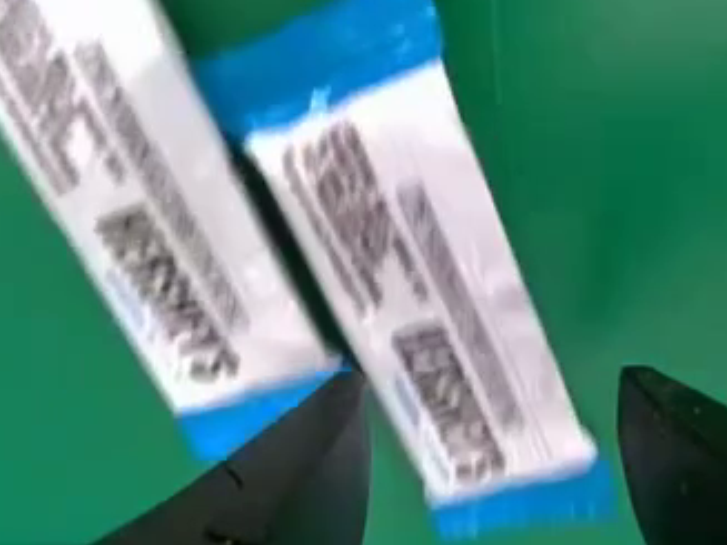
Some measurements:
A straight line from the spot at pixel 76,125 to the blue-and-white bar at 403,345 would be 2.2 inches long.
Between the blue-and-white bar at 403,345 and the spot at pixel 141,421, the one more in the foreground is the blue-and-white bar at 403,345.
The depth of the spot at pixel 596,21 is 3.8 inches.
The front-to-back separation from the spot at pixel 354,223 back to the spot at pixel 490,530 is 1.2 inches.
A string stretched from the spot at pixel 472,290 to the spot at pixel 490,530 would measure 2.2 inches.
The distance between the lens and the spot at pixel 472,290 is 4.3 inches.
